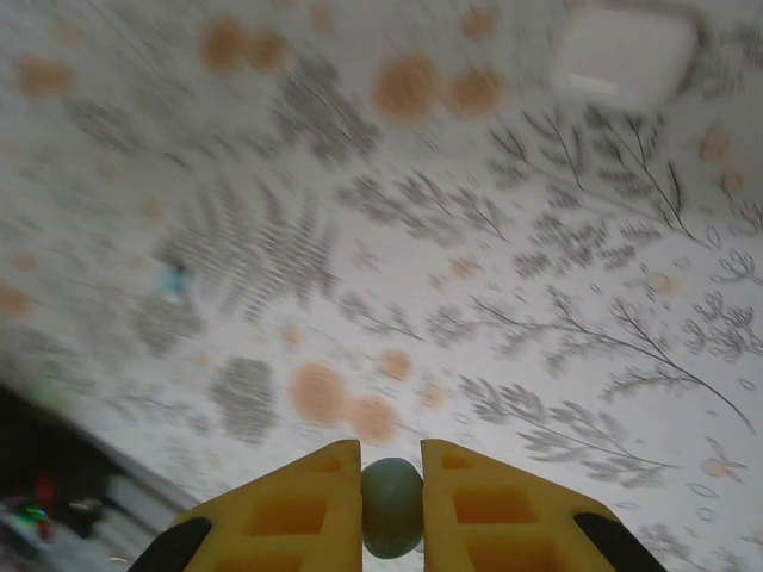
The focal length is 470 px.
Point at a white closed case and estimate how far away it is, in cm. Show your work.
Location: (626, 54)
Opposite edges: (561, 43), (687, 70)
Size in pixels = √((687 − 561)² + (70 − 43)²) = 129 px
True size ≈ 6.0 cm
Distance from the camera = focal length × true size ÷ size in pixels = 470 × 6.0 ÷ 129 = 21.9 cm
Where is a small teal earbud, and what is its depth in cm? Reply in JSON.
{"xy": [391, 508], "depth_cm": 8.3}
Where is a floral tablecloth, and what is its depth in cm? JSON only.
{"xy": [502, 238], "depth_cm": 25.2}
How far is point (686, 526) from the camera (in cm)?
22.0
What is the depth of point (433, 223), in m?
0.268
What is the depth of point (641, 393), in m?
0.227
